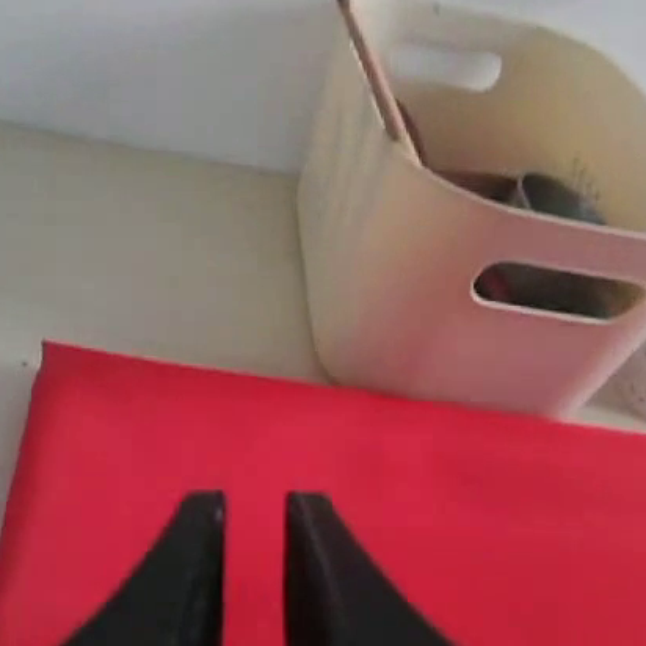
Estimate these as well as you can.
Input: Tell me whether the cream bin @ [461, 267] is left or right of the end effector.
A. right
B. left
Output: A. right
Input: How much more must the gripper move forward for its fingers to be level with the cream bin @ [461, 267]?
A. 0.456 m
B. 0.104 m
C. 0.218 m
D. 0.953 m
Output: C. 0.218 m
